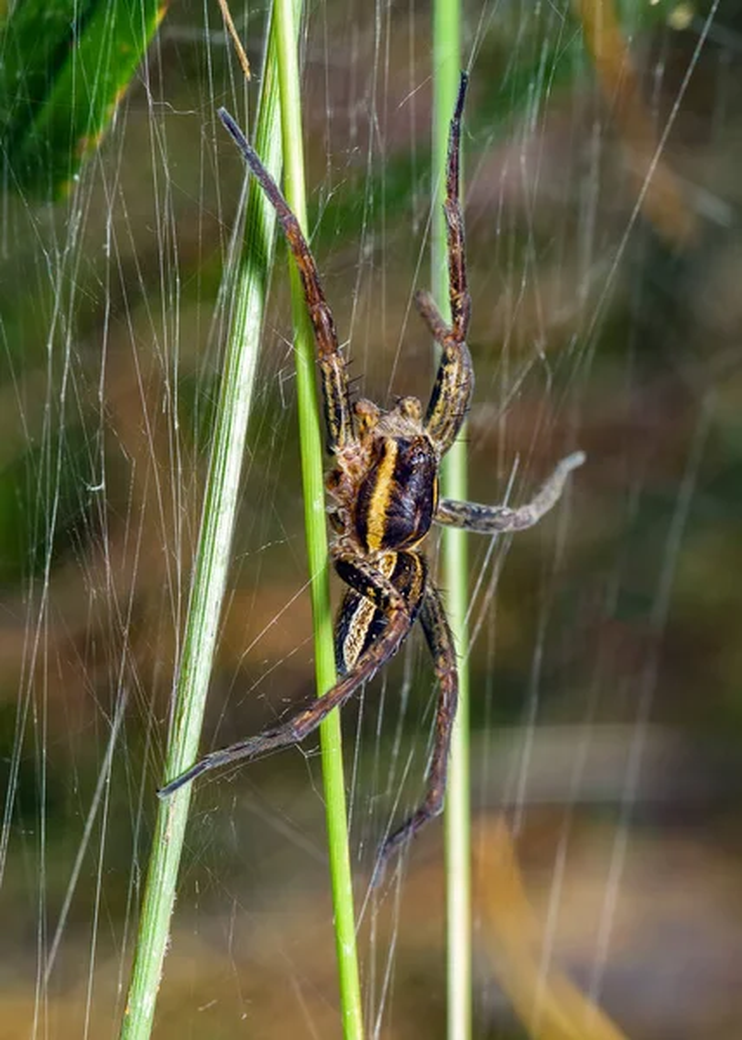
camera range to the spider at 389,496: 84 mm
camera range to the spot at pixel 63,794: 81 mm
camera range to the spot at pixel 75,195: 73 mm
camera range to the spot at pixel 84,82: 69 mm
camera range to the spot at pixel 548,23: 95 mm
